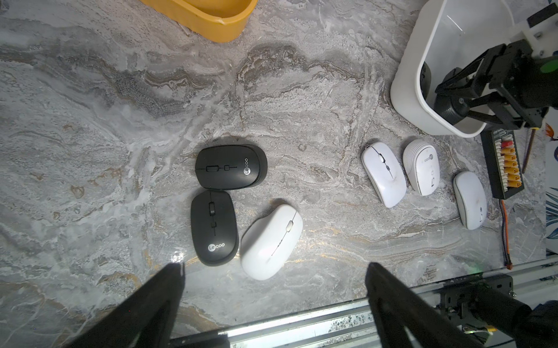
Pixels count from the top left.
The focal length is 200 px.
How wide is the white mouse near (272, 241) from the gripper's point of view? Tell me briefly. Measured across, the white mouse near (272, 241) comes to 0.069 meters.
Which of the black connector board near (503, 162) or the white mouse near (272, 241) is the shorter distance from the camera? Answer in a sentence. Looking at the black connector board near (503, 162) and the white mouse near (272, 241), the camera sits closer to the white mouse.
